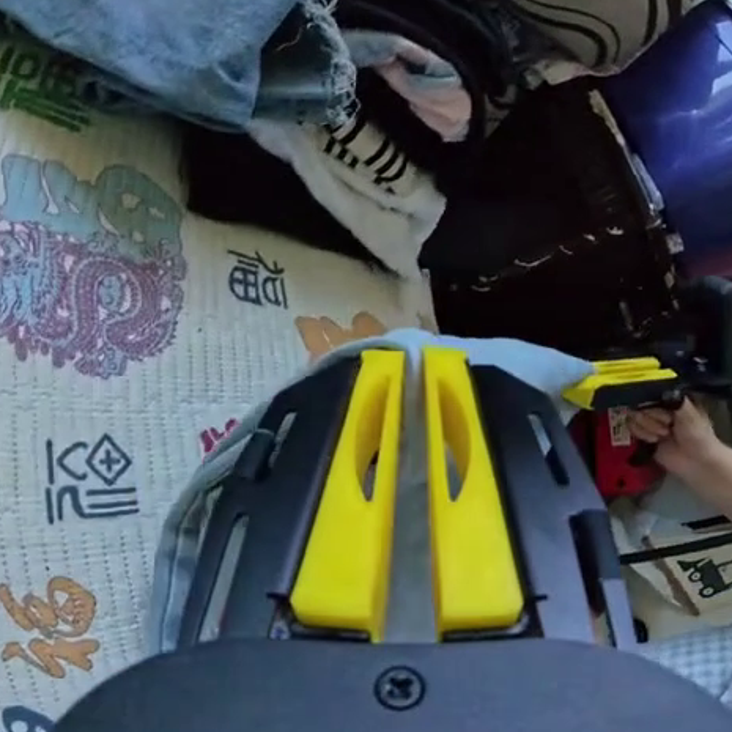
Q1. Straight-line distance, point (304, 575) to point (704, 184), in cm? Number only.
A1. 73.1

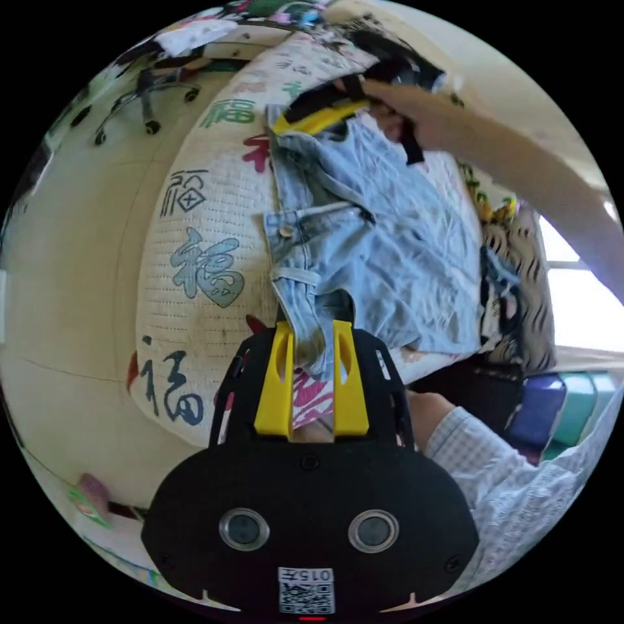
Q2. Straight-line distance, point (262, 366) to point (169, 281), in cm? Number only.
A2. 14.3

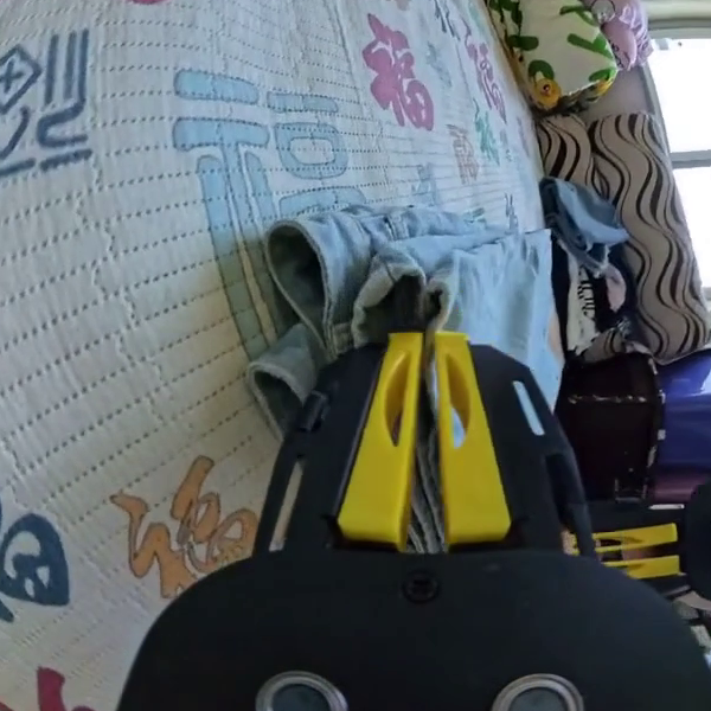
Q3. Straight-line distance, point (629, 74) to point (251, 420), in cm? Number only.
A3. 151.0

